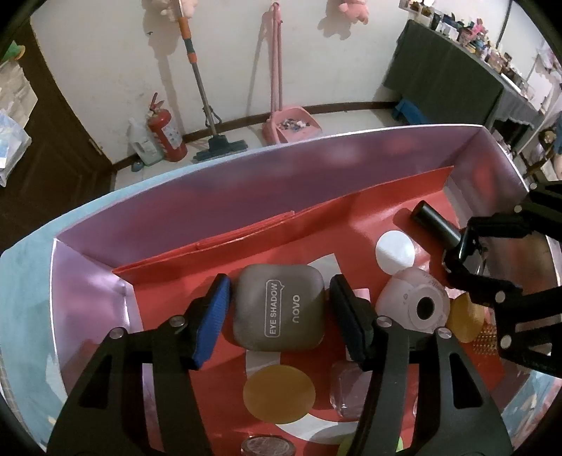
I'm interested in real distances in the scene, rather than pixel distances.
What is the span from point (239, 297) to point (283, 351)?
0.038 m

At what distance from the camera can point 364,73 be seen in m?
0.994

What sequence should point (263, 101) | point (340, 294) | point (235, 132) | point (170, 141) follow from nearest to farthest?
point (340, 294), point (170, 141), point (263, 101), point (235, 132)

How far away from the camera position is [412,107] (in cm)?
101.2

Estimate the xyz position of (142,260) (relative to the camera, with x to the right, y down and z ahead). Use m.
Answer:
(-0.077, 0.021, 0.104)

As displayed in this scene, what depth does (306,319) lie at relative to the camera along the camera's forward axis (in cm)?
10.2

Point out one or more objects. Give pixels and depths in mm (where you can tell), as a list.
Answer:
- lilac box (281, 182): 103 mm
- clear bottle (348, 389)
- yellow disc (279, 393): 87 mm
- grey eye shadow case (279, 312): 102 mm

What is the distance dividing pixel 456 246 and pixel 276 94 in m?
1.130

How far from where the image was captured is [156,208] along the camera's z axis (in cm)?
8.7

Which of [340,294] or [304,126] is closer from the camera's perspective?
[340,294]

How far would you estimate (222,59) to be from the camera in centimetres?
75.2

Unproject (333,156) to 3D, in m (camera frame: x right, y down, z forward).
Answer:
(0.026, -0.032, 0.098)

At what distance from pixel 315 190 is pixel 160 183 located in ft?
0.258

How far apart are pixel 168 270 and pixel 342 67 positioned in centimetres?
129.4

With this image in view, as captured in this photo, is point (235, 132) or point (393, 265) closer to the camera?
point (393, 265)

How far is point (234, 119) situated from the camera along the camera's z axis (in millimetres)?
1105

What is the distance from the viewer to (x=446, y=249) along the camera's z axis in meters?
0.122

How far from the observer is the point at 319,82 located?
1017 millimetres
